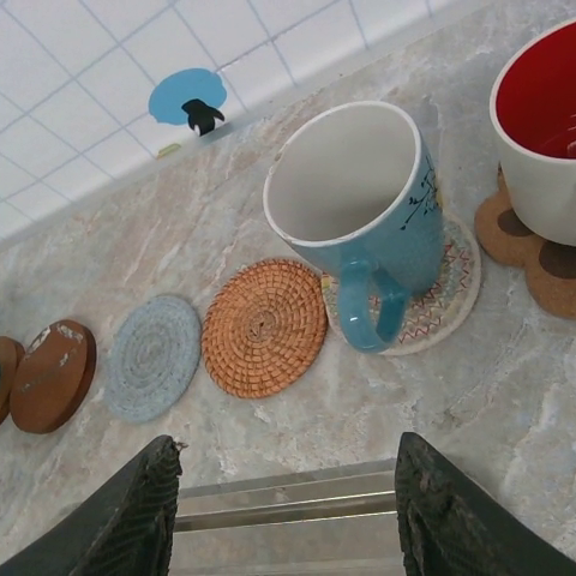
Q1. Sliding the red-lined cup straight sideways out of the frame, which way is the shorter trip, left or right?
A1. right

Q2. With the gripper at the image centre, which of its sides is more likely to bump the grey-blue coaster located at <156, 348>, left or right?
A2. left

